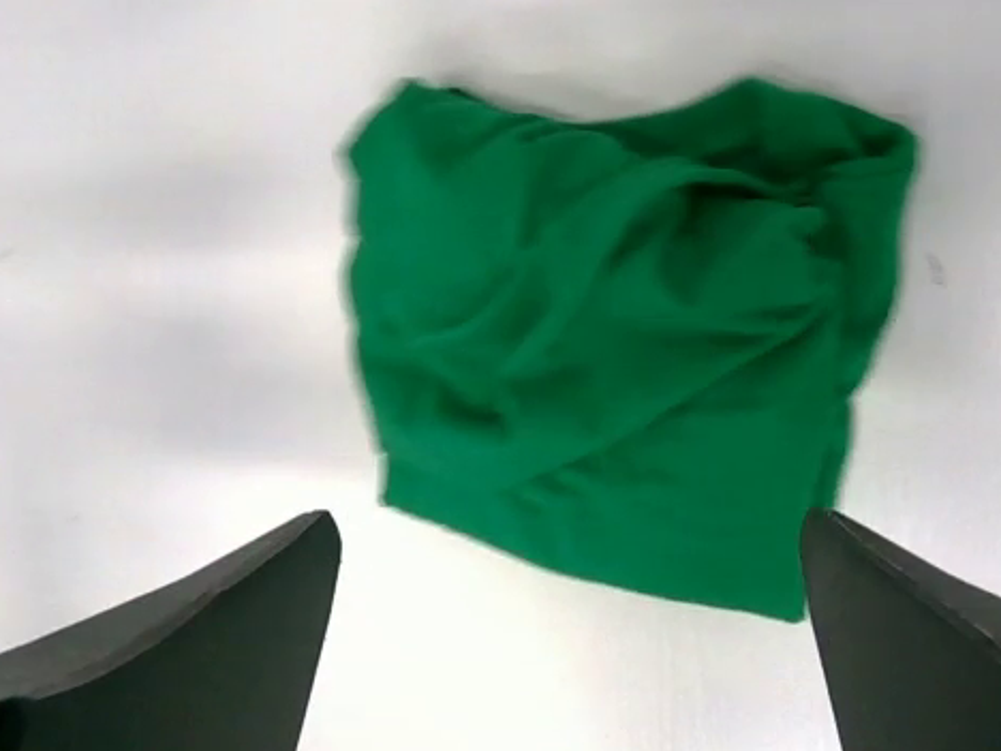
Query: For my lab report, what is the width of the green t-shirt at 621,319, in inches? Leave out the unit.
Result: 8.9
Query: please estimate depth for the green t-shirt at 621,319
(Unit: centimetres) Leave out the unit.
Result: 31.5
